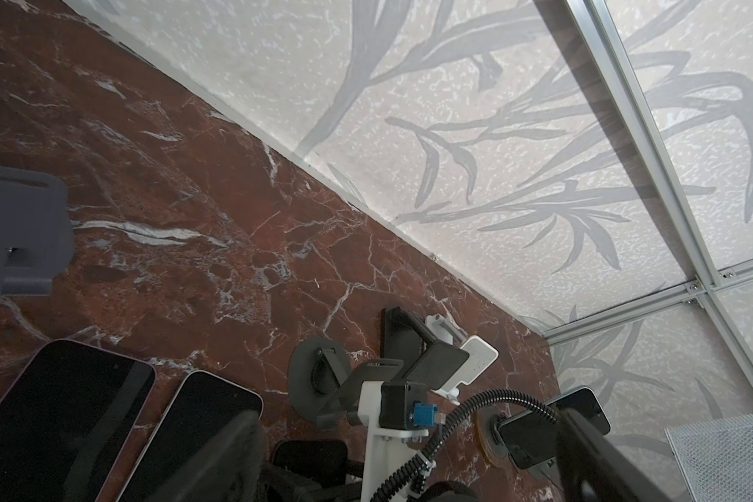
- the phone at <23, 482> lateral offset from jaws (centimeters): 22.5 left
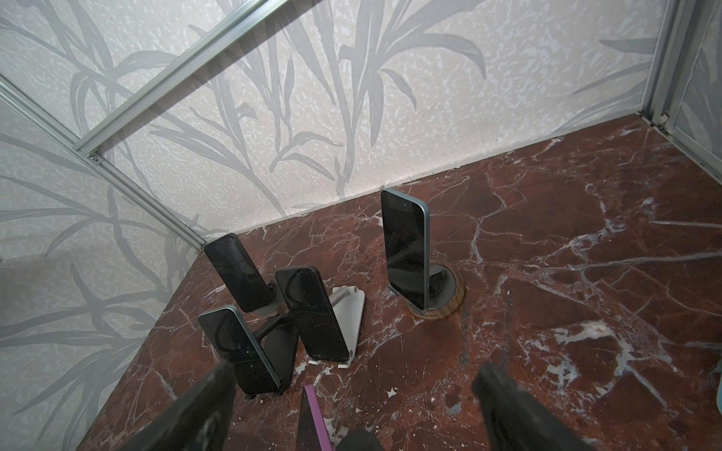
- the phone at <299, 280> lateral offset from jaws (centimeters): 6.6 left
